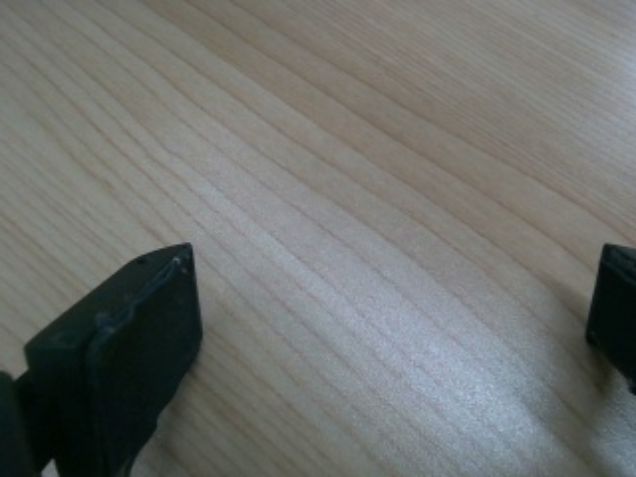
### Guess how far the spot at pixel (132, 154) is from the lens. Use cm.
Approximately 12.9 cm

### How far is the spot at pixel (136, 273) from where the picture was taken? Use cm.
Approximately 7.7 cm

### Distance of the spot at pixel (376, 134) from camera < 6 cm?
No

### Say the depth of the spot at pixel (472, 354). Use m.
Approximately 0.094 m

